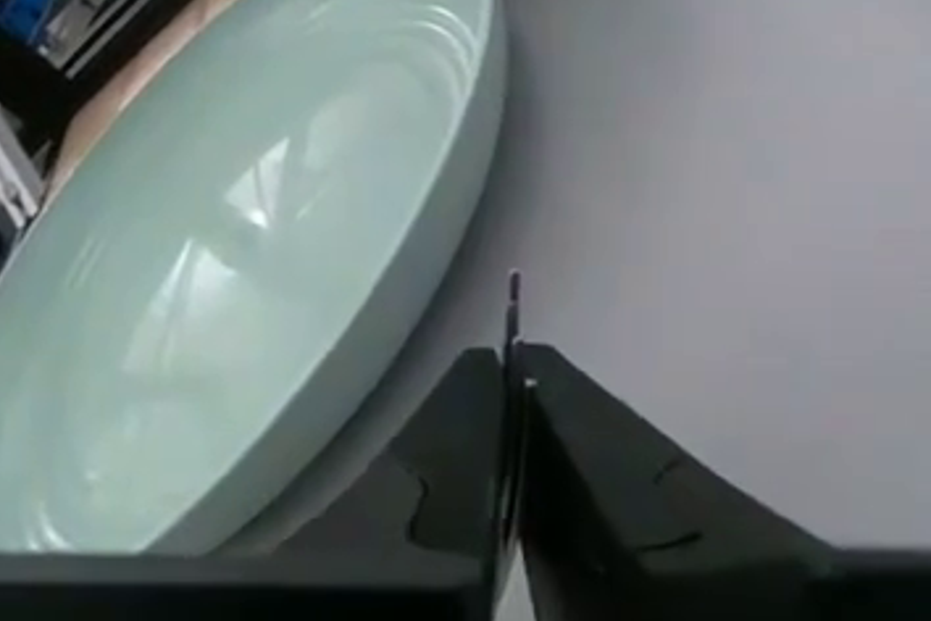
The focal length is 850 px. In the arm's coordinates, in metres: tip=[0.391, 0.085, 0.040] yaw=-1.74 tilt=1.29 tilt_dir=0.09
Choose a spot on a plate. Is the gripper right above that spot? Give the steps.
Plate: pixel (214, 288)
Going straight down, the gripper lands at: (699, 536)
Offset right in the image ≈ -0.142 m
Offset up in the image ≈ 0.137 m
Image right, in the arm's axes = (cos(yaw), sin(yaw)) = (cos(-1.74), sin(-1.74)) = (-0.168, -0.986)
Image up, in the arm's axes = (-sin(yaw), cos(yaw)) = (0.986, -0.168)
Move = offset right × image right + offset up × image up = -0.142 × (-0.168, -0.986) + 0.137 × (0.986, -0.168) = (0.159, 0.117) m
New position = tip + move = (0.391, 0.085) + (0.159, 0.117) = (0.550, 0.202) m
Length of the move = √(0.159² + 0.117²) = 0.197 m
Lined up (within 0.02 m)? 0.197 ≥ 0.02, so no
